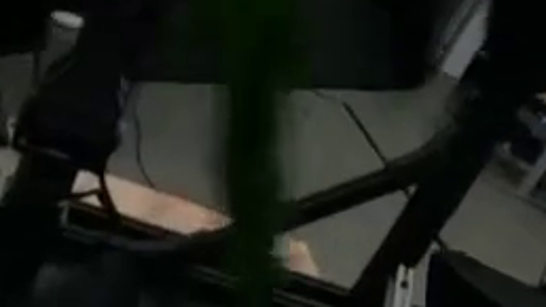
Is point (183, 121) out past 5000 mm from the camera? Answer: No
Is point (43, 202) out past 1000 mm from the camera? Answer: No
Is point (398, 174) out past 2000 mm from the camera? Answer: No
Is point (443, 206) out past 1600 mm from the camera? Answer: No
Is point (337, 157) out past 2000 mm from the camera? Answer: Yes
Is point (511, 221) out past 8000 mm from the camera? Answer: No
